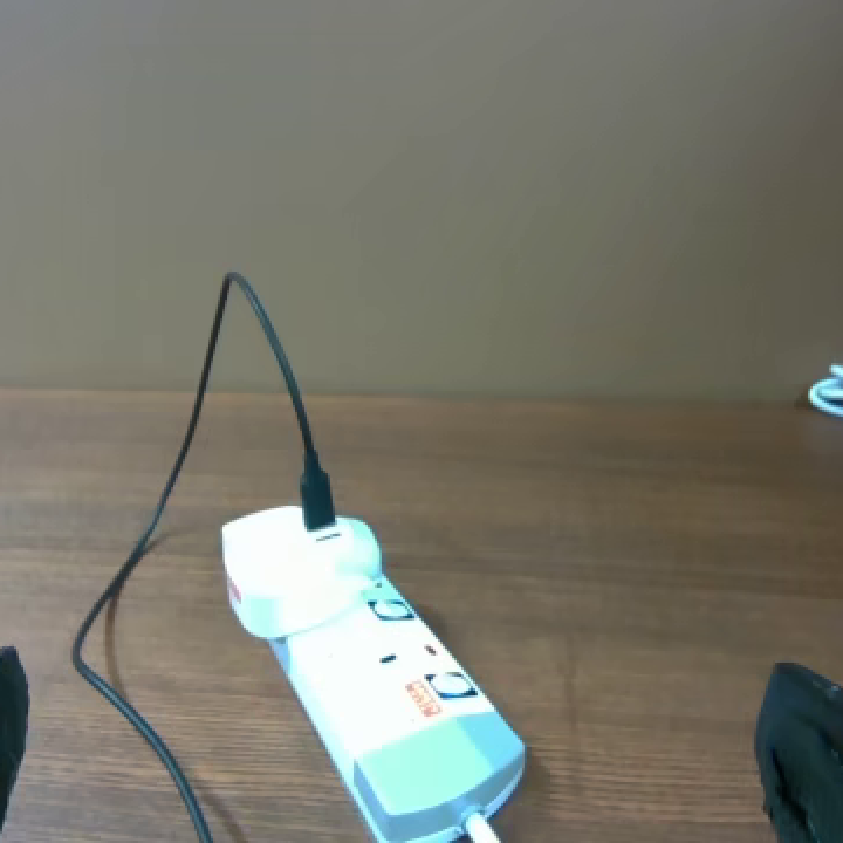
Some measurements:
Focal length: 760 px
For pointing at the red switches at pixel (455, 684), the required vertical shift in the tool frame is down.
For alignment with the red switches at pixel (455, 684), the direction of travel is right.
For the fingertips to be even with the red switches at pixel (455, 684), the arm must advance 17.1 centimetres.
